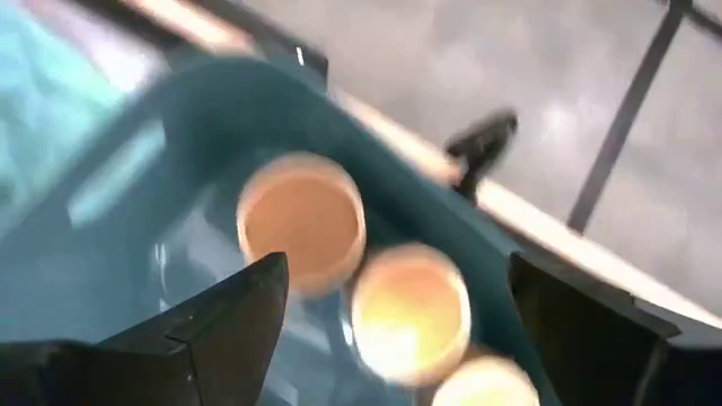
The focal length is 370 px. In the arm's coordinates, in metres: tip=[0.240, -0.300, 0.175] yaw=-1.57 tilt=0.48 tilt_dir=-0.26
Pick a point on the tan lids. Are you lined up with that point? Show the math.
Tan lids: pixel (302, 221)
Where the gripper would land: (372, 256)
Error right in the picture ≈ -0.033 m
Error up in the picture ≈ 0.016 m
Picture right, in the arm's axes = (cos(yaw), sin(yaw)) = (cos(-1.57), sin(-1.57)) = (0.001, -1.000)
Picture up, in the arm's axes = (-sin(yaw), cos(yaw)) = (1.000, 0.001)
Move = error right × picture right + error up × picture up = -0.033 × (0.001, -1.000) + 0.016 × (1.000, 0.001) = (0.016, 0.033) m
New position = tip + move = (0.240, -0.300) + (0.016, 0.033) = (0.256, -0.267) m
Length of the move = √(0.016² + 0.033²) = 0.037 m
Lined up (within 0.02 m)? 0.037 ≥ 0.02, so no
